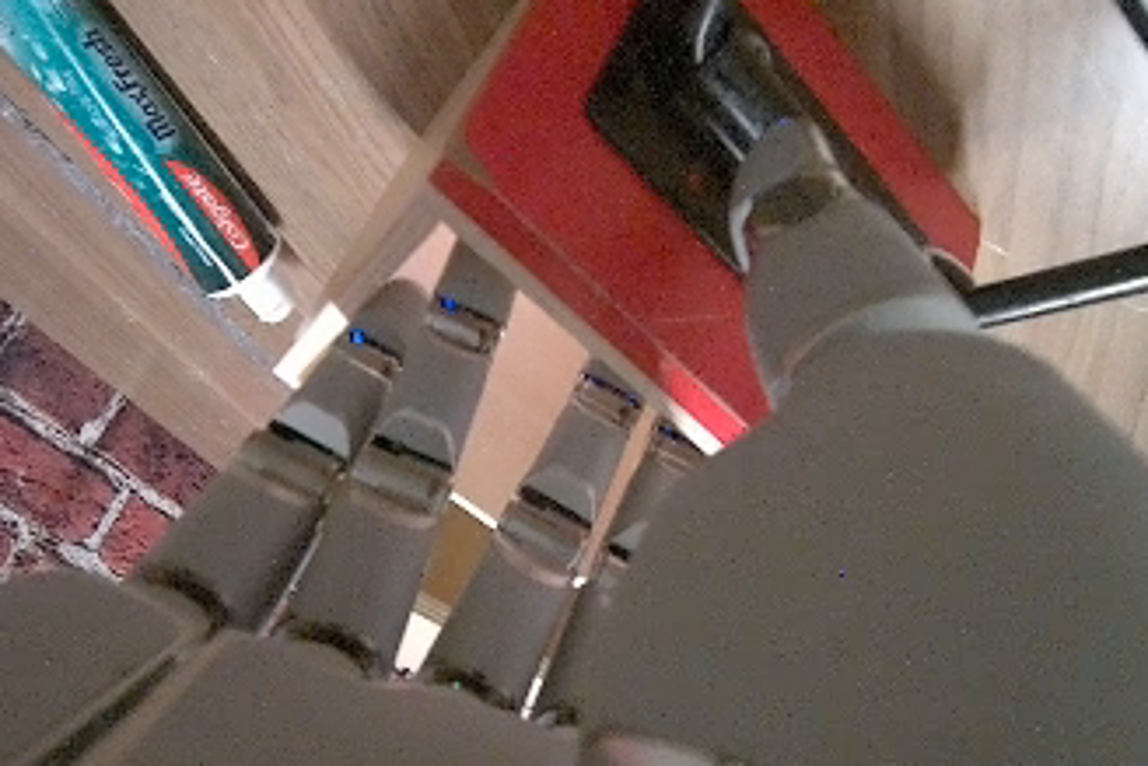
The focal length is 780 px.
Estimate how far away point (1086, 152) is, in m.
0.165
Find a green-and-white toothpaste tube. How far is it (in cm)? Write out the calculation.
Position in the image: (61, 36)
Opposite edges: (46, 93), (120, 34)
Size in pixels = sqrt((120 - 46)^2 + (93 - 34)^2) = 95 px
Real size: about 3.0 cm
Depth = focal length * real size / size in pixels = 780 * 3.0 / 95 = 24.6 cm
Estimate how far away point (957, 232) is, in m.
0.180
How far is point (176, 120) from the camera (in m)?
0.271
